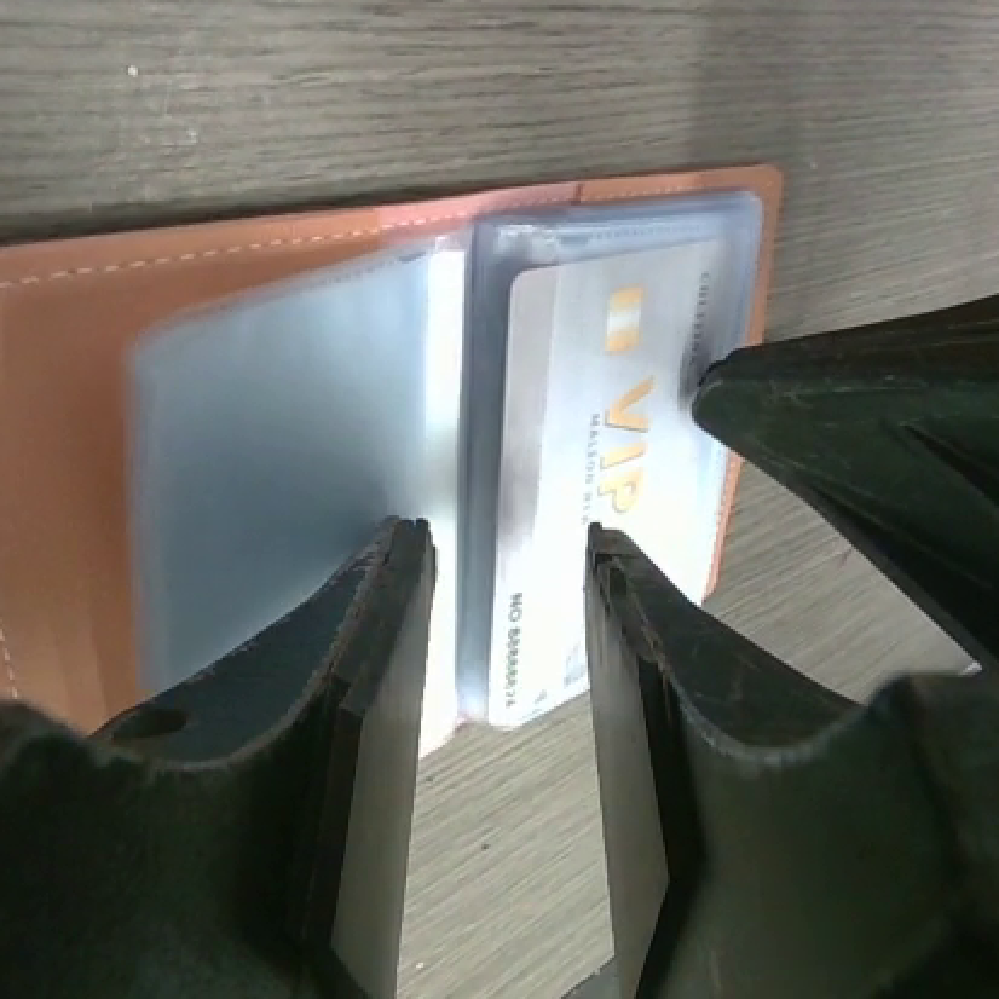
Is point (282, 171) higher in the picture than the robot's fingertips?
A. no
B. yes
B.

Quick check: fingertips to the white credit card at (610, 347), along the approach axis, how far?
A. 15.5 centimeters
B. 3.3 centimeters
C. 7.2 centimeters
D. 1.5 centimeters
B.

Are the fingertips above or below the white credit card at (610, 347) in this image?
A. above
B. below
B.

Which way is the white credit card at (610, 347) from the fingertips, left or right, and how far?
1.8 centimeters to the right

